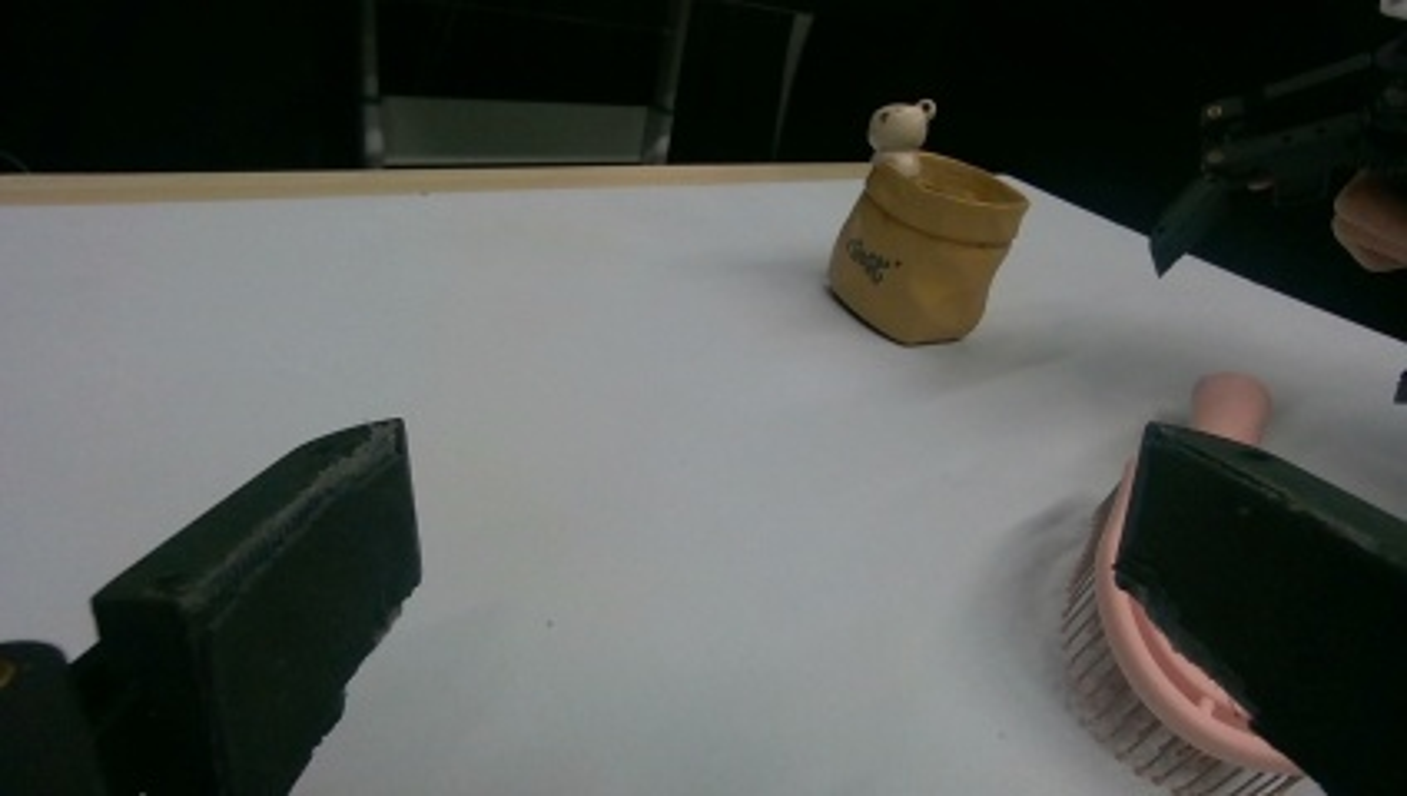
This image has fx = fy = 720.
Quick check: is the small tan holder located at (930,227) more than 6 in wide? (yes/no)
no
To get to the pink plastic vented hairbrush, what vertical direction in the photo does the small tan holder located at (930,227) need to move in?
down
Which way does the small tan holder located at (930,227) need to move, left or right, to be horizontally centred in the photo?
left
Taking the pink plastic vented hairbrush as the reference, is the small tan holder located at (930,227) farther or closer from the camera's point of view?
farther
